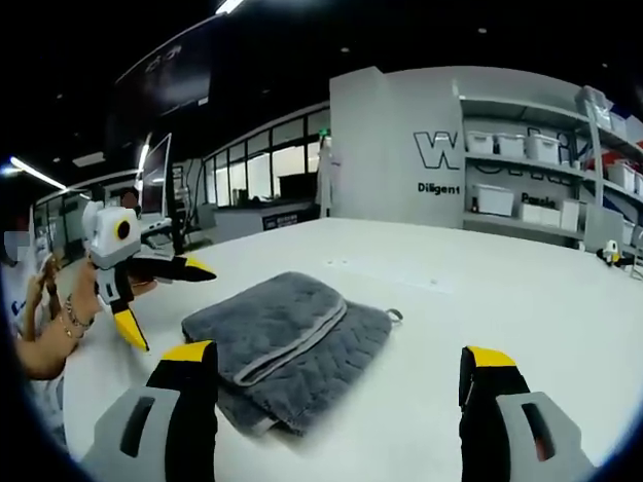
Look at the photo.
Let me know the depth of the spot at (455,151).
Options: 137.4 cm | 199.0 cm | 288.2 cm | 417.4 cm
199.0 cm
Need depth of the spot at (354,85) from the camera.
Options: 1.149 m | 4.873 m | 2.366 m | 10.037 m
2.366 m
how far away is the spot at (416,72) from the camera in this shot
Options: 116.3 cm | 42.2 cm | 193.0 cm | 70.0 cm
193.0 cm
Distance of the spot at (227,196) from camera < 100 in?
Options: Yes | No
No
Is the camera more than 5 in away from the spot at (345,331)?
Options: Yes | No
Yes
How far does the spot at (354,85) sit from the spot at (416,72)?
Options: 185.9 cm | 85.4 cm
85.4 cm
